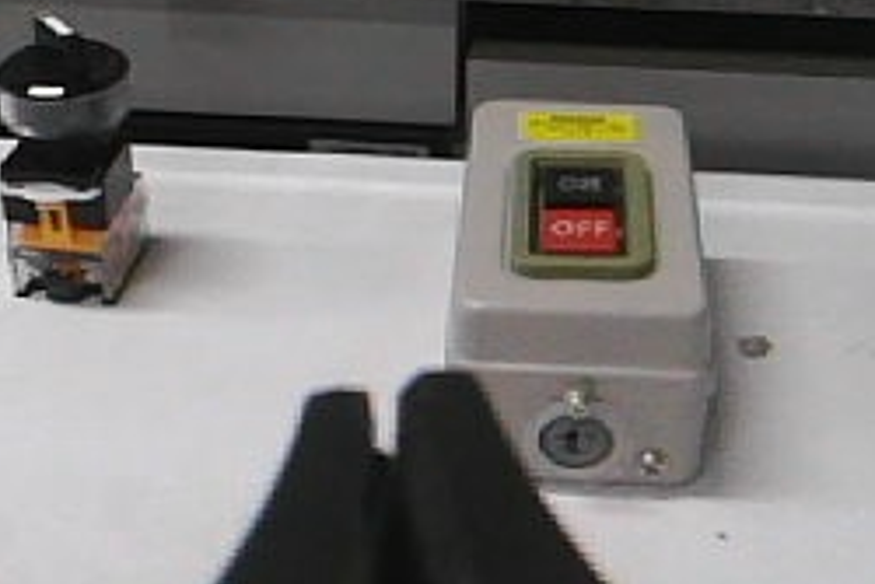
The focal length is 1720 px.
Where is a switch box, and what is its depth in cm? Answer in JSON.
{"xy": [579, 285], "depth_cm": 38.5}
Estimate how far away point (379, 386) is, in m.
0.44
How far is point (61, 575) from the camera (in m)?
0.38
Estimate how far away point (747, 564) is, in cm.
37.6
